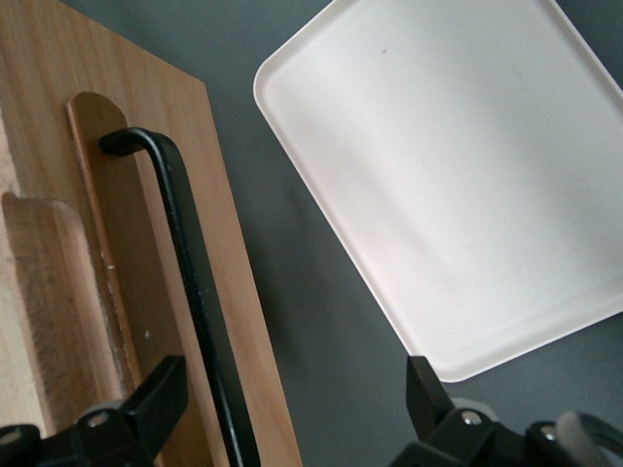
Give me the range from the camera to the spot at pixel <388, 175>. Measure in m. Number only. 0.377
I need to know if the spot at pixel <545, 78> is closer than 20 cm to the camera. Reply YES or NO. NO
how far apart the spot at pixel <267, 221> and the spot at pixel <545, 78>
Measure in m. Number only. 0.301
